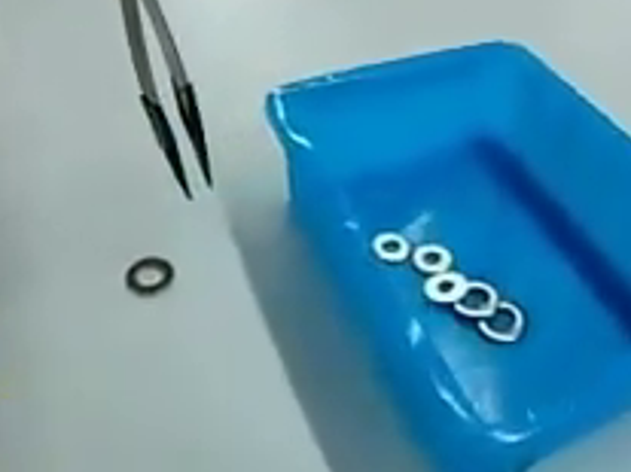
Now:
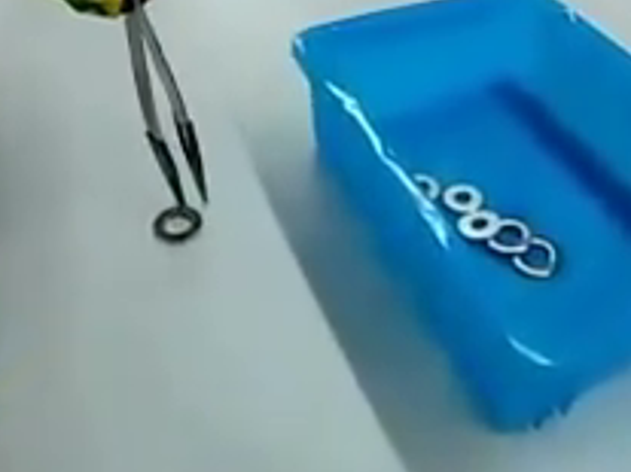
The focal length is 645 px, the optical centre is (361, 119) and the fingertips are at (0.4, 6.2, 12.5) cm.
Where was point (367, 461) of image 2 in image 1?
out of view
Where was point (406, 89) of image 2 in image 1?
[383, 148]
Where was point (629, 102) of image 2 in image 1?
[606, 165]
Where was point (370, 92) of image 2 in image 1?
[344, 152]
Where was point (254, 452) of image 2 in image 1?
out of view
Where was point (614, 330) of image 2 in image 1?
[577, 399]
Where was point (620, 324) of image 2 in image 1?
[584, 393]
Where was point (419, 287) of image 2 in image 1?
[380, 352]
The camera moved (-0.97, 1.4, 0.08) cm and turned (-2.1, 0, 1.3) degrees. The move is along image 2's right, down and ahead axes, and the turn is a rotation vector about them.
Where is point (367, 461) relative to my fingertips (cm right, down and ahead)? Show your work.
Same point in image 1: out of view, so can't triangulate
Depth by eye ~ 16.7 cm
Right of the camera ~ 0.2 cm
Down from the camera ~ 9.8 cm
From the fingertips = (right, down, depth) - fingertips = (0.2, 9.8, 16.7) - (0.4, 6.2, 12.5) = (-0.2, 3.6, 4.2) cm
Between the fingers? no
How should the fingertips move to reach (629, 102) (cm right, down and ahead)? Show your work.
Same point in image 1: (606, 165)
Lens distortion: too large to triangulate
Depth by eye ~ 24.5 cm
Right of the camera ~ 10.8 cm
Down from the camera ~ -0.7 cm
From the fingertips = (right, down, depth) - fingertips = (10.8, -0.7, 24.5) - (0.4, 6.2, 12.5) = (10.4, -6.9, 12.0) cm
Between the fingers? no
